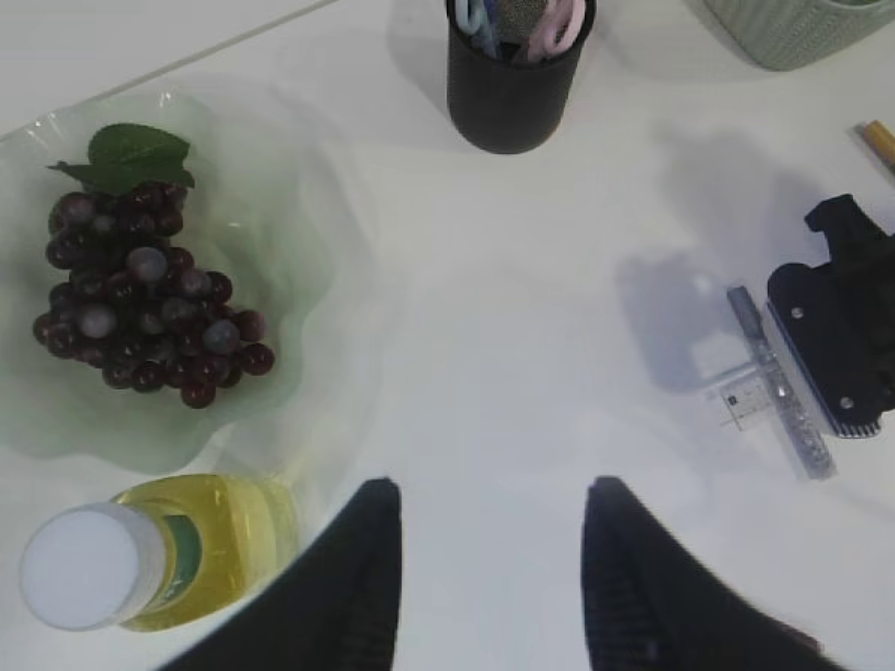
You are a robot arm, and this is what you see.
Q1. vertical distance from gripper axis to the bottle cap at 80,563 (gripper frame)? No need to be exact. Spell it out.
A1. eighty-two millimetres down

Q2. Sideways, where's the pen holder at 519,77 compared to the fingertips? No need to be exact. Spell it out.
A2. seventeen millimetres to the right

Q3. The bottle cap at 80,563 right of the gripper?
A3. no

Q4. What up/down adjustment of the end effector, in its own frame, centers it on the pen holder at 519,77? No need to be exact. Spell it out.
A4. fifty-nine millimetres up

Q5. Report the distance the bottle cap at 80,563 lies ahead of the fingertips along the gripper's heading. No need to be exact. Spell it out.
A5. ninety-five millimetres

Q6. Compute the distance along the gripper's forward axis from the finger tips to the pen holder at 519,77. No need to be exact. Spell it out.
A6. three hundred thirty-four millimetres

